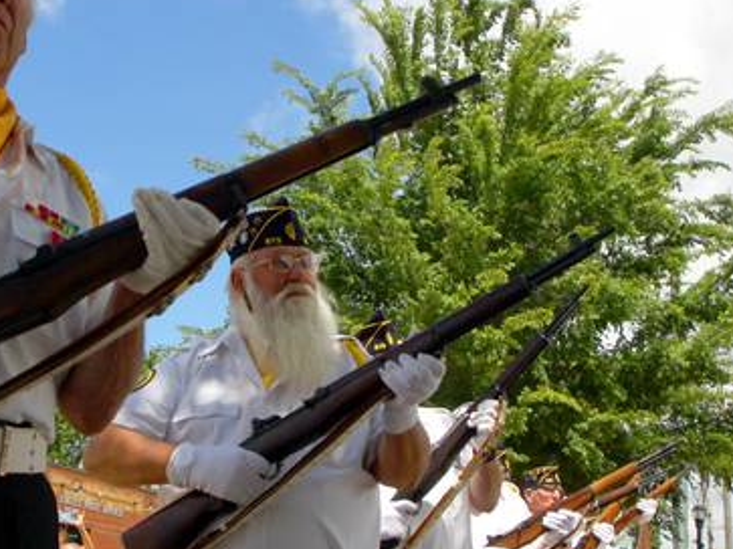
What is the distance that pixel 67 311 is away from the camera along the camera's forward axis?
2514mm

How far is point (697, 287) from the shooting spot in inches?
718

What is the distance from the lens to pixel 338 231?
1837 centimetres

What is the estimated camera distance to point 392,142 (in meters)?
19.3

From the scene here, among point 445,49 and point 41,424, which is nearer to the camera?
point 41,424

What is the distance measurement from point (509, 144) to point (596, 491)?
35.2ft

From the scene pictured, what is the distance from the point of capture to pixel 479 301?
14.6 feet

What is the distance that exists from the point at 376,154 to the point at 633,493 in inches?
392

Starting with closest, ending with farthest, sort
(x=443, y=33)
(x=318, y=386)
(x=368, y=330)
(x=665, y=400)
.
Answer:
(x=318, y=386)
(x=368, y=330)
(x=665, y=400)
(x=443, y=33)

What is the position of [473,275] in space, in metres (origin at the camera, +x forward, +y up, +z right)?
(17.35, -0.02, 1.55)

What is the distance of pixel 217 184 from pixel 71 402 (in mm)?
615

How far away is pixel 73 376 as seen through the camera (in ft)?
8.77

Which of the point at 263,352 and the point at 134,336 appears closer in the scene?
the point at 134,336

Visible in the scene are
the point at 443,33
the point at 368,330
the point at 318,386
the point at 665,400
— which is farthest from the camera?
the point at 443,33

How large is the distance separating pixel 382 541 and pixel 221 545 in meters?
1.62

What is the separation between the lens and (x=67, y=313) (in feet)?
8.48

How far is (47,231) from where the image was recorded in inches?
100

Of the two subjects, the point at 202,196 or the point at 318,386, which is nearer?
the point at 202,196

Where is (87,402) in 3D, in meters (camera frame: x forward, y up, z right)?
(2.69, -0.28, -0.61)

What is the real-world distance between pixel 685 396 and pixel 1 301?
1599 cm

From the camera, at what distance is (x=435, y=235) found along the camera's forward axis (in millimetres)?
18215

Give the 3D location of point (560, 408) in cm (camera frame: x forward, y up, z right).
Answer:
(1680, -189, 274)

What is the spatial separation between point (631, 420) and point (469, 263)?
3.23 metres
